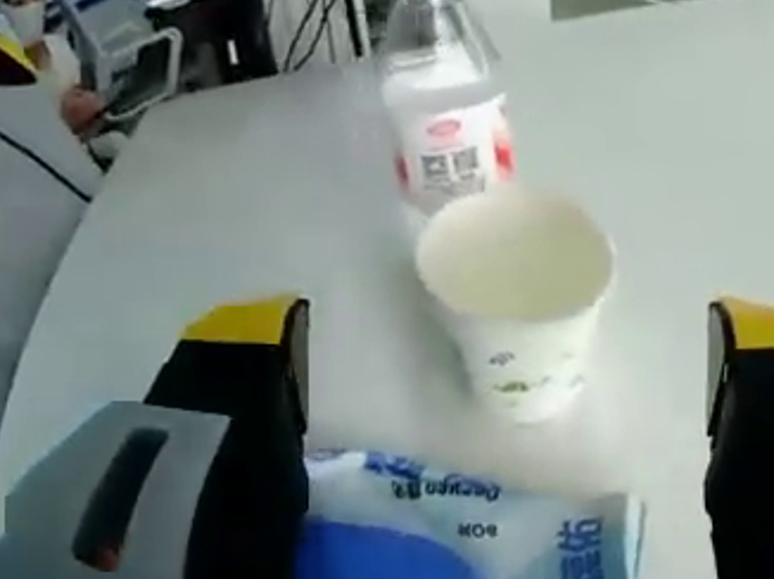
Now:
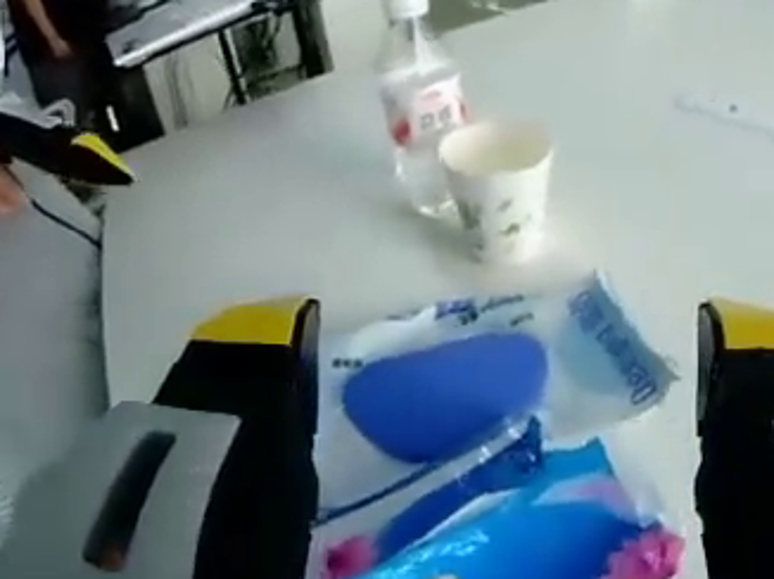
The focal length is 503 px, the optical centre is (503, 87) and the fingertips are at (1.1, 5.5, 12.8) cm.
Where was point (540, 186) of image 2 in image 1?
[578, 336]
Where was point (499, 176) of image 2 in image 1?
[500, 323]
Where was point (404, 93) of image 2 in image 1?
[404, 117]
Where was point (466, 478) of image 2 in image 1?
out of view
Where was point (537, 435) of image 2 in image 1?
out of view
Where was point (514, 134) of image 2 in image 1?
[541, 247]
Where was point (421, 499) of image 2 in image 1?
out of view
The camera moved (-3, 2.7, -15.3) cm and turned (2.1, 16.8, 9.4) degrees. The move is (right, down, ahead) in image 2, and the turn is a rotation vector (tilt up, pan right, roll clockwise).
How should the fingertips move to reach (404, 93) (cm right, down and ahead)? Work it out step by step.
Same point in image 1: (404, 117)
Lens distortion: small
Corrected for the turn = (404, 117) rotated by (-2.1, -16.8, -9.4) degrees = (245, 171)
Disparity in x = 245 - 404 = -159 px
Pixels from centre = 245 - 503 = -258 px
Depth = (focal length * move right - pixels from centre * move ahead) / disparity = (503 * (-3) - (-258) * (-15.3)) / (-159) = (-1509 - 3947.4) / (-159) = -5456.4 / (-159) = 34.3 cm
Right of the camera = (x - centre x) * depth / focal length = (404 - 503) * 34.3 / 503 = -6.8 cm
Down from the camera = (y - centre y) * depth / focal length = (93 - 87) * 34.3 / 503 = 0.4 cm
Offset = (right, down, depth) - fingertips = (-6.8, 0.4, 34.3) - (1.1, 5.5, 12.8) = (-7.9, -5.1, 21.5) cm
Would closing now pinch that exact spot? no
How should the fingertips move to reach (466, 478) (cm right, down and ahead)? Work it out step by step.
Same point in image 1: out of view, so can't triangulate
Depth ~ 16.7 cm
Right of the camera ~ -1.6 cm
Down from the camera ~ 16.8 cm
Offset = (right, down, depth) - fingertips = (-1.6, 16.8, 16.7) - (1.1, 5.5, 12.8) = (-2.7, 11.3, 3.9) cm
Would closing now pinch that exact spot? no
